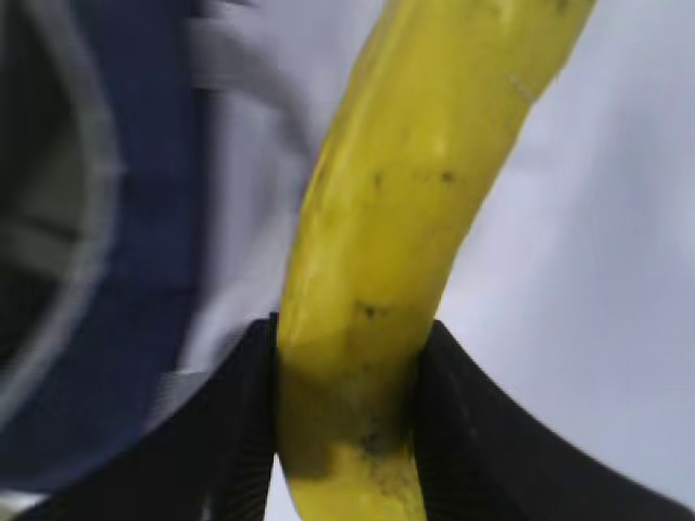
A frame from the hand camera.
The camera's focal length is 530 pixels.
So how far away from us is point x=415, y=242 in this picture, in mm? Around 91 millimeters.
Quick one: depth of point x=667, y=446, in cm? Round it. Around 29 centimeters.
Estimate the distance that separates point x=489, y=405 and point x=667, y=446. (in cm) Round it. Around 27 centimeters.
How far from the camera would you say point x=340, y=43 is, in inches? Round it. Around 12 inches.
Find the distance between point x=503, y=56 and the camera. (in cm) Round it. Around 8 centimeters.
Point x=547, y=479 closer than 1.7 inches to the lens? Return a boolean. False
